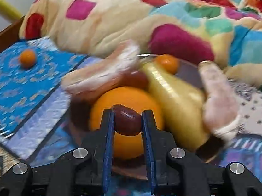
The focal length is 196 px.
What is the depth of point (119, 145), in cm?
15.3
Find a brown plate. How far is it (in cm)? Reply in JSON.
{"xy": [189, 71], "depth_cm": 27.3}
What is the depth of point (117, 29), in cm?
51.0
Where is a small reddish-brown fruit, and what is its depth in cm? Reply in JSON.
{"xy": [128, 120], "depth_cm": 11.1}
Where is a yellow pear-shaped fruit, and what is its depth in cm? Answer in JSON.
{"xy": [172, 100], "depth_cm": 17.6}
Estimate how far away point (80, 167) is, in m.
0.070
